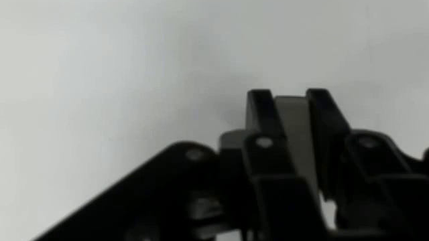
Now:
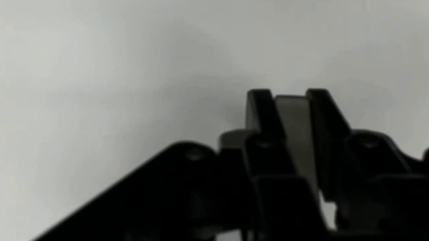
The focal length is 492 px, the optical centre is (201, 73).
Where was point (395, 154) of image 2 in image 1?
on the gripper
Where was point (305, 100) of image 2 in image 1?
on the gripper
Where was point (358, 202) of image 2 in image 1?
on the gripper
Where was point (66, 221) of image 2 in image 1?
on the gripper
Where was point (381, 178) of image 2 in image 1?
on the gripper
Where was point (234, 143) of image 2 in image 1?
on the gripper
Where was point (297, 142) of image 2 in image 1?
on the gripper
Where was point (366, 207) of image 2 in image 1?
on the gripper
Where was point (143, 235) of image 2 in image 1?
on the gripper
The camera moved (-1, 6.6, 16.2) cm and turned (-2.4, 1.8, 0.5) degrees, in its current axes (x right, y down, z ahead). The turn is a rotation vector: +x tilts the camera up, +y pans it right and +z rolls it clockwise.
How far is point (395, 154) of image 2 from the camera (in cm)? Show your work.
Same point in image 1: it moves with the camera, so can't triangulate
Estimated depth ~ 12.4 cm
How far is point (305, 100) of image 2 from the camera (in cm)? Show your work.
Same point in image 1: it moves with the camera, so can't triangulate
Estimated depth ~ 16.6 cm
